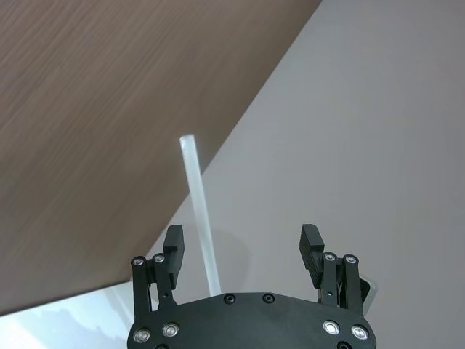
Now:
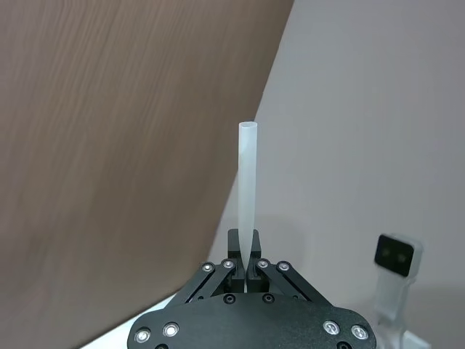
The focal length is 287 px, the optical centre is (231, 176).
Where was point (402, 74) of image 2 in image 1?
[375, 133]
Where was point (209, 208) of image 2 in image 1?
[161, 207]
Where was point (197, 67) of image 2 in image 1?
[196, 55]
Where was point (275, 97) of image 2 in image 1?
[256, 117]
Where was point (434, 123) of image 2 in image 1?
[391, 185]
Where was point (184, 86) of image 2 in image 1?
[179, 69]
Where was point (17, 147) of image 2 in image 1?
out of view
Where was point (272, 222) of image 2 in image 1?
[219, 239]
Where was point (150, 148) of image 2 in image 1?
[122, 118]
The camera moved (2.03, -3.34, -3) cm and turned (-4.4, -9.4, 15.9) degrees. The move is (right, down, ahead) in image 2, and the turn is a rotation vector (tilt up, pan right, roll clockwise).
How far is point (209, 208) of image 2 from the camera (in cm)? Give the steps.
In image 1: (161, 207)
Lens distortion: small
Corrected for the turn = (161, 207) rotated by (4.4, 9.4, -15.9) degrees = (217, 196)
Disparity in y = 196 - 208 = -12 px
Pixels from centre = 196 - 176 = 20 px
Depth = (focal length * move down - pixels from centre * move ahead) / disparity = (287 * (-3.34) - 20 * (-3)) / (-12) = (-958.58 - (-60)) / (-12) = -898.58 / (-12) = 74.9 cm
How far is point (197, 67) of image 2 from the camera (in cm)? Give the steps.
In image 1: (196, 55)
Lens distortion: small
Corrected for the turn = (196, 55) rotated by (4.4, 9.4, -15.9) degrees = (207, 39)
Disparity in y = 39 - 67 = -28 px
Pixels from centre = 39 - 176 = -137 px
Depth = (focal length * move down - pixels from centre * move ahead) / disparity = (287 * (-3.34) - (-137) * (-3)) / (-28) = (-958.58 - 411) / (-28) = -1369.58 / (-28) = 48.9 cm
